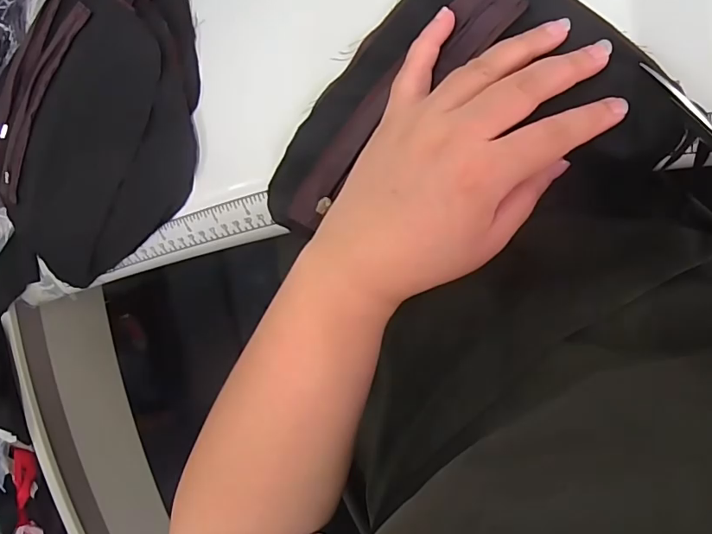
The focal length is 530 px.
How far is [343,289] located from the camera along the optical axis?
25.0 cm

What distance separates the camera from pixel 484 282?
38.7 cm

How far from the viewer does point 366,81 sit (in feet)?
0.902

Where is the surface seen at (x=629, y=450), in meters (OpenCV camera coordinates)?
(0.107, 0.074, 0.184)

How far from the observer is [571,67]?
222mm

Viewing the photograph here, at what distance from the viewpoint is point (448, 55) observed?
10.05 inches

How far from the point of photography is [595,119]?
0.732 feet

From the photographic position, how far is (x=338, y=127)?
0.284 metres

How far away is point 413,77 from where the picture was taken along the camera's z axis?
253mm

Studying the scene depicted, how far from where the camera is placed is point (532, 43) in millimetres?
230

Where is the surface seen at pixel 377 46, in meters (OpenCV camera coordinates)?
(0.005, -0.118, 0.272)

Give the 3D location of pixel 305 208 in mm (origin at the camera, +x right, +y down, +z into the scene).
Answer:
(-30, -33, 304)
